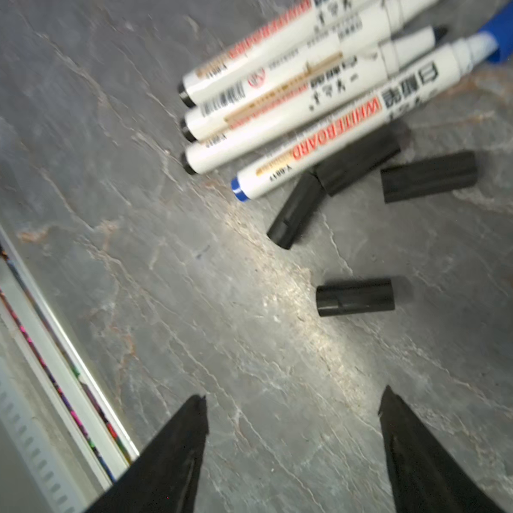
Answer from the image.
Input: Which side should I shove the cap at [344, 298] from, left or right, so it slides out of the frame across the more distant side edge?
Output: Right.
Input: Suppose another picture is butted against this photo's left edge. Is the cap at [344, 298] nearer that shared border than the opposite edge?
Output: No.
